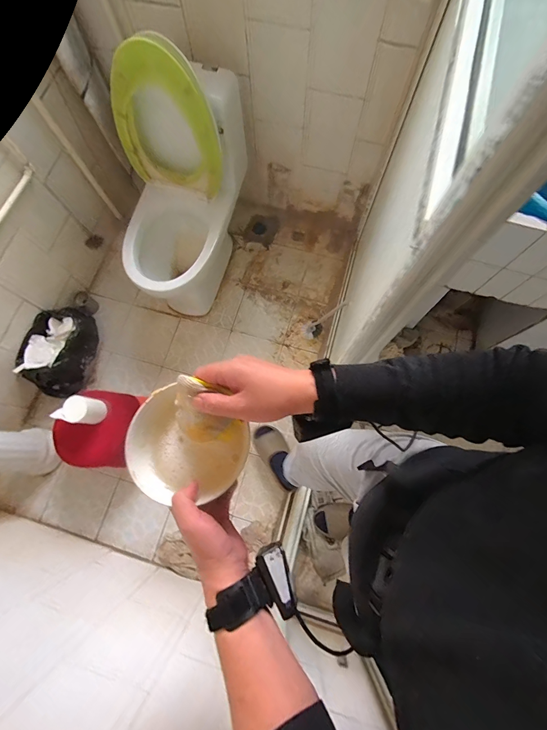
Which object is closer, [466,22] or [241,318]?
[466,22]

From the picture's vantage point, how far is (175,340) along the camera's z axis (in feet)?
5.131

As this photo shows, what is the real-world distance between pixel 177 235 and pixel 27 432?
0.993m

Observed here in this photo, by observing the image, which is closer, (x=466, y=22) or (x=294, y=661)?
(x=294, y=661)

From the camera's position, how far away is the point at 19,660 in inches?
25.87

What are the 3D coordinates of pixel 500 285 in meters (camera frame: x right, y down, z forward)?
(0.701, -0.245, 1.008)

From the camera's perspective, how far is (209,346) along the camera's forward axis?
1.542 metres

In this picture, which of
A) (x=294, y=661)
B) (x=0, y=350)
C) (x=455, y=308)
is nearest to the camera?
(x=294, y=661)

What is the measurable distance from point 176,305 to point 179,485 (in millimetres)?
1279

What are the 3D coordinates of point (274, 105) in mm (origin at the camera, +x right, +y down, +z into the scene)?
(5, -1006, 1262)

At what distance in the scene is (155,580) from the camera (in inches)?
45.15

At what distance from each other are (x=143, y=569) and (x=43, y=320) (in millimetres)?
1101

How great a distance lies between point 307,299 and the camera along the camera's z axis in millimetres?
1607

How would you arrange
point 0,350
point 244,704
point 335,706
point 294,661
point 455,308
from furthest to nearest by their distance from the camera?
point 455,308, point 0,350, point 335,706, point 294,661, point 244,704

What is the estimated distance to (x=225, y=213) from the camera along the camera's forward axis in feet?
4.336

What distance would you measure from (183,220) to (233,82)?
18.69 inches

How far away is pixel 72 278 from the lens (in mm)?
1520

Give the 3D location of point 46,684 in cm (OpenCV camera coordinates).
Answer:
(-43.6, 61.5, 62.7)

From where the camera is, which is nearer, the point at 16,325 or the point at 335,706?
the point at 335,706

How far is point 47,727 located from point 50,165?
1.607m

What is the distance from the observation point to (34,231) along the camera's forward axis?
1.274 m

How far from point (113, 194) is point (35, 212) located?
458mm

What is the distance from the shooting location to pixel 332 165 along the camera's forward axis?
144.4 cm
